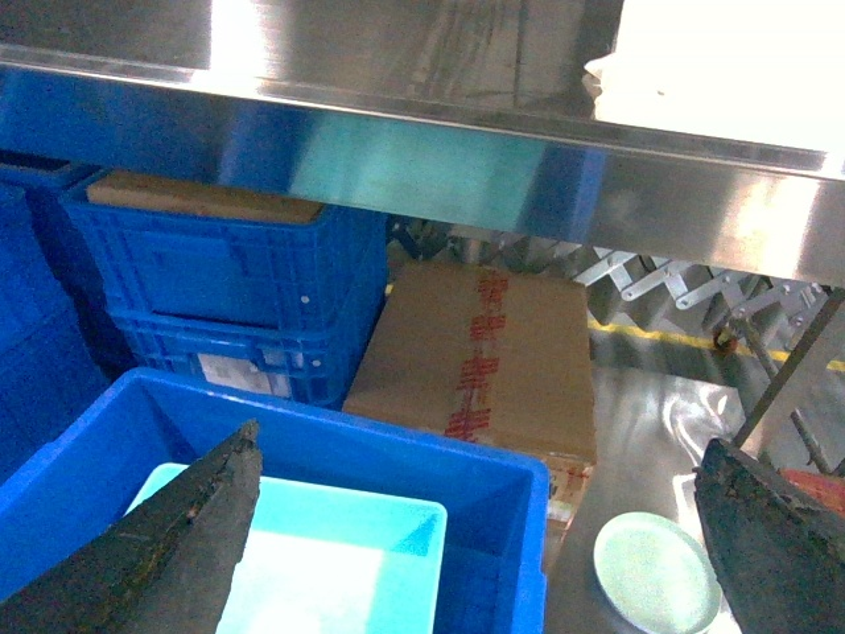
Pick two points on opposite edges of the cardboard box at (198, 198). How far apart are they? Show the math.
True size ≈ 27.9 cm
Opposite edges: (89, 185), (319, 213)
Size in pixels = sqrt((319 - 89)^2 + (213 - 185)^2) = 232 px
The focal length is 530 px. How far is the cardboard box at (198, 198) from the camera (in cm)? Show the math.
Distance from the camera = focal length * true size / size in pixels = 530 * 27.9 / 232 = 63.7 cm
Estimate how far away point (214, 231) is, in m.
0.607
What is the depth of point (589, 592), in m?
0.782
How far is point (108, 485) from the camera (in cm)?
57.3
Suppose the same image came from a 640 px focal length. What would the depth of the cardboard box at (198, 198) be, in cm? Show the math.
Distance from the camera = focal length * true size / size in pixels = 640 * 27.9 / 232 = 77.0 cm
